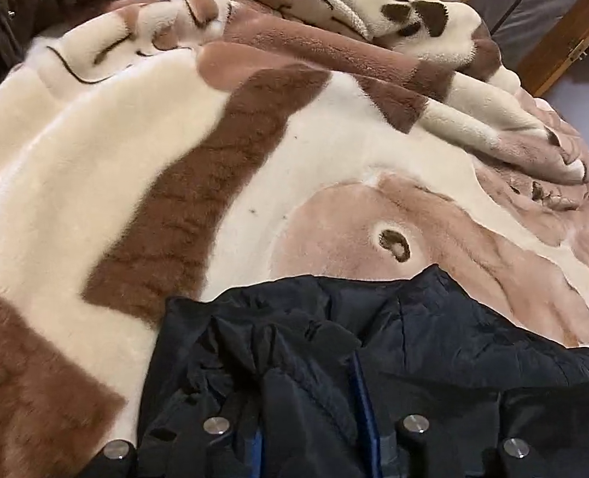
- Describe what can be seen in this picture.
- A fluffy cream, brown and pinkish-tan blanket is spread out in soft folds, with a black, shiny fabric item with round metal studs in front of it.
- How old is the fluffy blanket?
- I can't tell the blanket's age from a photo.
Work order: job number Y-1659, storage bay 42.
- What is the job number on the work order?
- Y-1659
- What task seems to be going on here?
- Possibly handling or tidying a blanket
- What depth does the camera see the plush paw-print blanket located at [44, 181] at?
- 176mm
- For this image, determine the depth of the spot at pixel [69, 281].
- 164mm
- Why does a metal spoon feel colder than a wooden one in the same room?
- Metal conducts heat away from your hand faster than wood does.
